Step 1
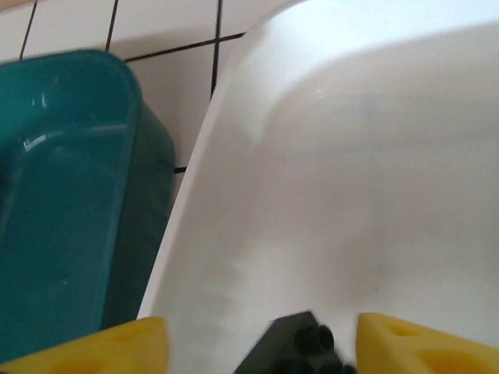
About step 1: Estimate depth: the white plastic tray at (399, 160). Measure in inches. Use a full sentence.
The camera is 7.5 in from the white plastic tray at (399, 160).

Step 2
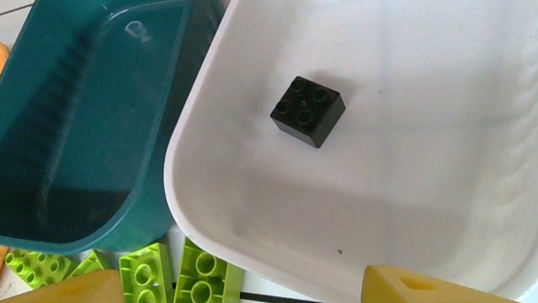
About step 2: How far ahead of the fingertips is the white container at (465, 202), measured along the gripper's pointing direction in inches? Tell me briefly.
About 3.5 in, forward only.

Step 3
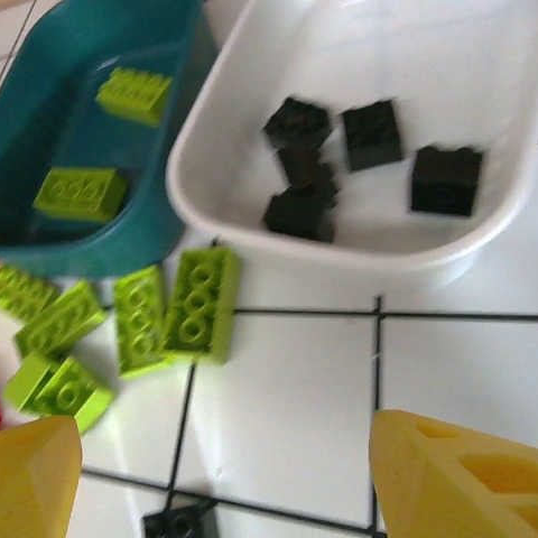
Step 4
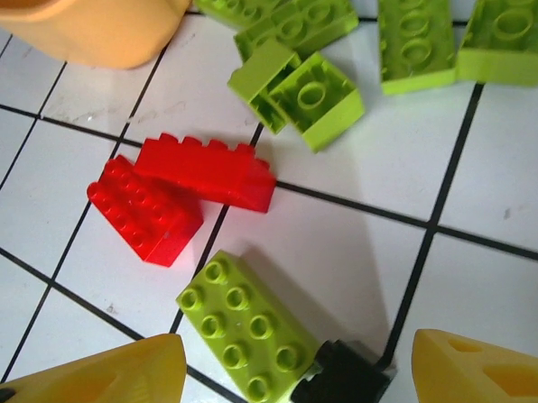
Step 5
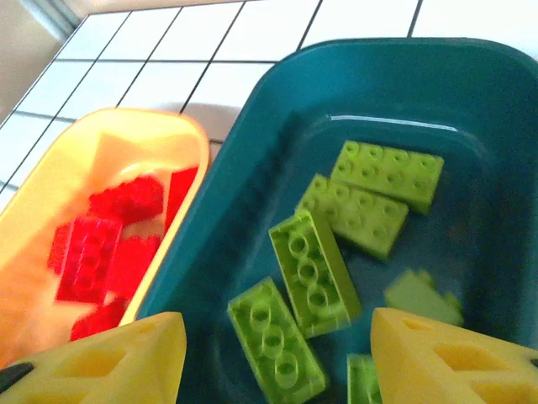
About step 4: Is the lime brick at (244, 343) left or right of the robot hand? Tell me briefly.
That's left.

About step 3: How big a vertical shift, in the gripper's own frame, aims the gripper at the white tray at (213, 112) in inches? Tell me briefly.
Target offset 1.6 in up.

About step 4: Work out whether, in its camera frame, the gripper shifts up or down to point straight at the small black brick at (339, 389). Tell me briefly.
Nudge it down.

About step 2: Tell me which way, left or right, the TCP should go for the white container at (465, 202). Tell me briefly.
My answer: right.

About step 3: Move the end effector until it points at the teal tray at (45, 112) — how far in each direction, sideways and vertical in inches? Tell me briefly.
It needs 5.7 in to the left and 1.1 in up.

